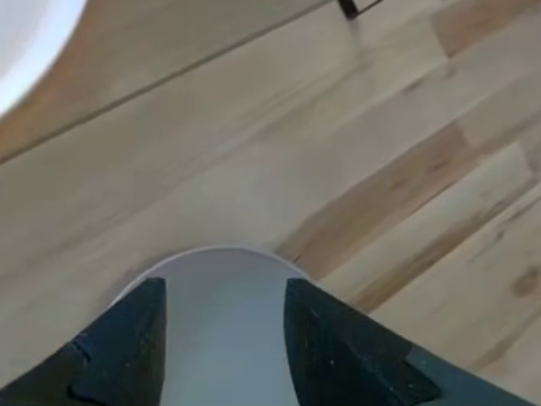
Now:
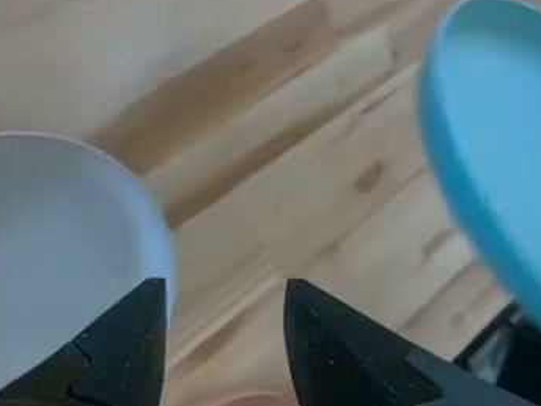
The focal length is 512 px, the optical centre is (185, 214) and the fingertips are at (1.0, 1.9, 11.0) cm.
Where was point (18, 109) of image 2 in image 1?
[217, 228]
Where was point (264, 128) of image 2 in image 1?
[421, 236]
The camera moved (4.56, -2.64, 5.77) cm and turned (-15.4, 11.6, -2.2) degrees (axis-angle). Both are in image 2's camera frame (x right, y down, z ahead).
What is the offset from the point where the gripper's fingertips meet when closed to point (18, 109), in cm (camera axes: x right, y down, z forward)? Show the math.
Match in image 1: (217, 228)
Lens distortion: small
Corrected for the turn = (217, 228) rotated by (15.4, -11.6, 2.2) degrees = (114, 86)
Shift in x = 114 - 18 = 96 px
Pixels from centre = 114 - 185 = -71 px
Depth = (focal length * move right - pixels from centre * move ahead) / shift = (512 * 4.56 - (-71) * 5.77) / 96 = (2334.72 - (-409.67)) / 96 = 2744.39 / 96 = 28.6 cm
Right of the camera = (x - centre x) * depth / focal length = (18 - 185) * 28.6 / 512 = -9.3 cm
Down from the camera = (y - centre y) * depth / focal length = (109 - 214) * 28.6 / 512 = -5.9 cm
Offset = (right, down, depth) - fingertips = (-9.3, -5.9, 28.6) - (1.0, 1.9, 11.0) = (-10.3, -7.8, 17.6) cm
Between the fingers? no
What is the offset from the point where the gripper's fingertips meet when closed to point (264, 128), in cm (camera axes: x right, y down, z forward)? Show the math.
Match in image 1: (421, 236)
Lens distortion: small
Corrected for the turn = (421, 236) rotated by (15.4, -11.6, 2.2) degrees = (309, 106)
Shift in x = 309 - 264 = 45 px
Pixels from centre = 309 - 185 = 124 px
Depth = (focal length * move right - pixels from centre * move ahead) / shift = (512 * 4.56 - 124 * 5.77) / 45 = (2334.72 - 715.48) / 45 = 1619.24 / 45 = 36.0 cm
Right of the camera = (x - centre x) * depth / focal length = (264 - 185) * 36.0 / 512 = 5.6 cm
Down from the camera = (y - centre y) * depth / focal length = (128 - 214) * 36.0 / 512 = -6.0 cm
Offset = (right, down, depth) - fingertips = (5.6, -6.0, 36.0) - (1.0, 1.9, 11.0) = (4.6, -7.9, 25.0) cm
Between the fingers? no
